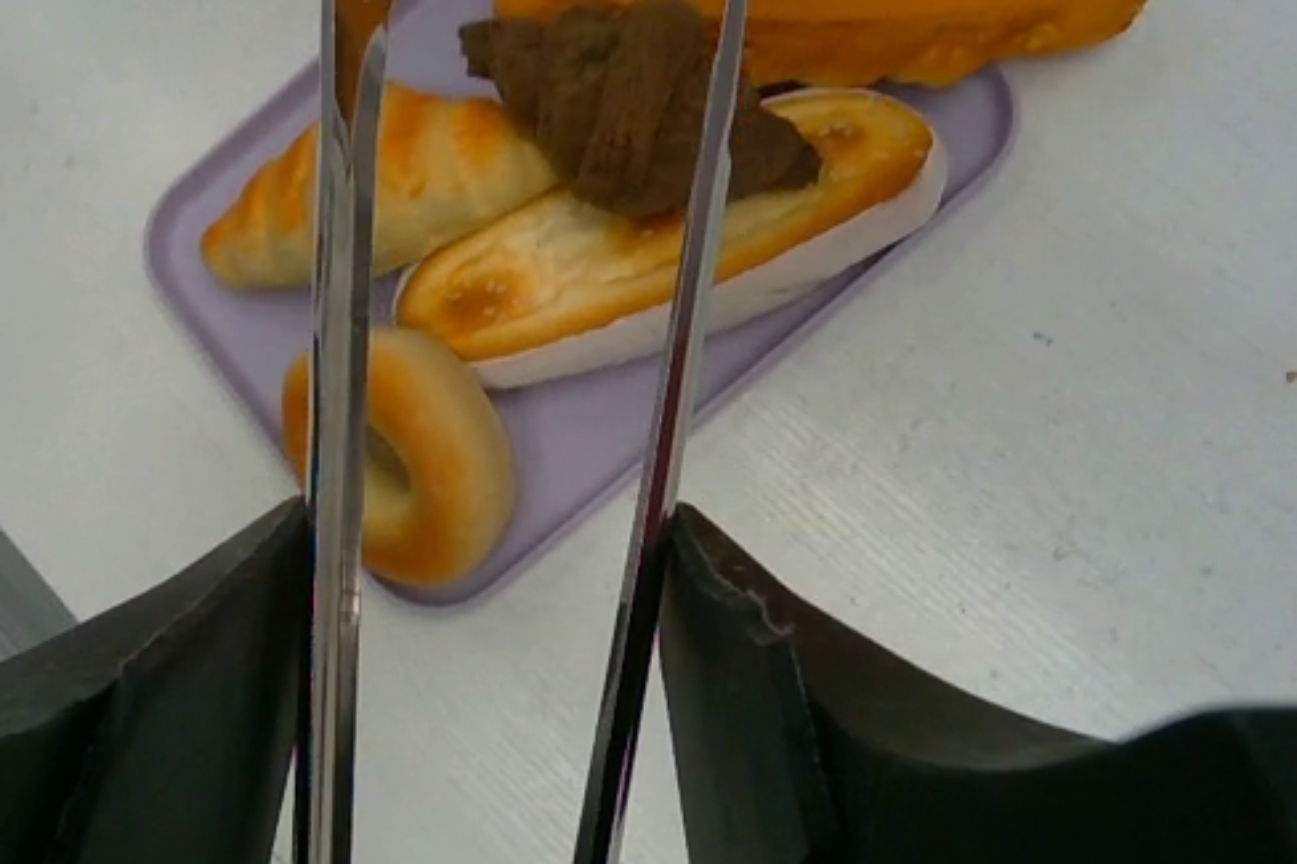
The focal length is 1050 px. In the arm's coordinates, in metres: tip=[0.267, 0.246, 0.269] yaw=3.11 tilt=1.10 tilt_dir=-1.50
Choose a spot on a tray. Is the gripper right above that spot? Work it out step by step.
Tray: at (580, 426)
Where the gripper would land: (646, 588)
Offset right in the image ≈ -0.024 m
Offset up in the image ≈ 0.061 m
Image right, in the arm's axes = (cos(yaw), sin(yaw)) = (cos(3.11), sin(3.11)) = (-1.000, 0.032)
Image up, in the arm's axes = (-sin(yaw), cos(yaw)) = (-0.032, -1.000)
Move = offset right × image right + offset up × image up = -0.024 × (-1.000, 0.032) + 0.061 × (-0.032, -1.000) = (0.022, -0.062) m
New position = tip + move = (0.267, 0.246) + (0.022, -0.062) = (0.289, 0.184) m
Distance to move = √(0.022² + (-0.062)²) = 0.066 m
Lined up (within 0.02 m)? 0.066 ≥ 0.02, so no
